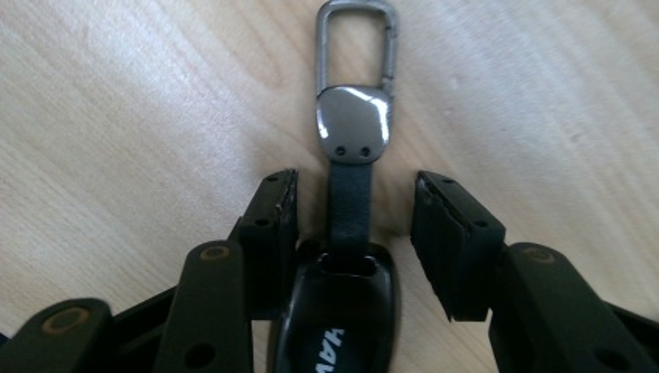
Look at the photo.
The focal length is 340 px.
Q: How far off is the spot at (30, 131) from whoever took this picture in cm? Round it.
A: around 10 cm
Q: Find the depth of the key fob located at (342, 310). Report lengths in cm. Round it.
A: around 8 cm
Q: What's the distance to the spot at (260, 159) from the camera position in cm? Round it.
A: around 10 cm
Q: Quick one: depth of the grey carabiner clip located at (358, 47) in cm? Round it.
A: around 9 cm
